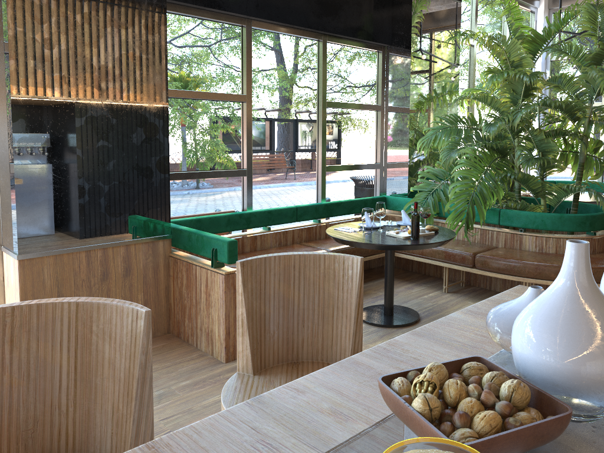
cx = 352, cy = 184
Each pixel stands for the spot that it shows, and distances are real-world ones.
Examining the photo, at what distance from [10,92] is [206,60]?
172cm

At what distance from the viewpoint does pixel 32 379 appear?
4.44ft

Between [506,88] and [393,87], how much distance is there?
1288 millimetres

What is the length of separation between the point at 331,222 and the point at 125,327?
170 inches

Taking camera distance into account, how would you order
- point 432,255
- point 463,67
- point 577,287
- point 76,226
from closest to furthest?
point 577,287 < point 76,226 < point 432,255 < point 463,67

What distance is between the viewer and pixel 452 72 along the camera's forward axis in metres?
6.66

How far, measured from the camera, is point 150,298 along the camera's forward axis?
13.0ft

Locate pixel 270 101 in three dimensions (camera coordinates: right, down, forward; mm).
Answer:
(-808, -826, 5182)

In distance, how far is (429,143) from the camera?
19.4ft

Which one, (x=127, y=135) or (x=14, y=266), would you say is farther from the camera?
(x=127, y=135)

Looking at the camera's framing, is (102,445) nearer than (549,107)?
Yes

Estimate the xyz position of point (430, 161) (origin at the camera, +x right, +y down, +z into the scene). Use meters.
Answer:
(0.96, -0.29, 6.45)

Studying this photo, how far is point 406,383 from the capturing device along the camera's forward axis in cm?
64

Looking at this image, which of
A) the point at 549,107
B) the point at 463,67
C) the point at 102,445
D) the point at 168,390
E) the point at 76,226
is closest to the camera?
the point at 102,445

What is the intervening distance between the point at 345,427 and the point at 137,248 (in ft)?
11.0

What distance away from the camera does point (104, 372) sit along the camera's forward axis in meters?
1.37

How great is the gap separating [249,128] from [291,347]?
10.8 feet

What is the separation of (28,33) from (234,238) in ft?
7.50

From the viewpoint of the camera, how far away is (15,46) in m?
3.22

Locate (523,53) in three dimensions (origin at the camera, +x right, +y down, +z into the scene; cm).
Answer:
(182, -139, 555)

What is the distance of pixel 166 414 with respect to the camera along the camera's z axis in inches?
115

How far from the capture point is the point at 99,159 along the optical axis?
11.9ft

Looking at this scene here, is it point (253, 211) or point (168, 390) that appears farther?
point (253, 211)
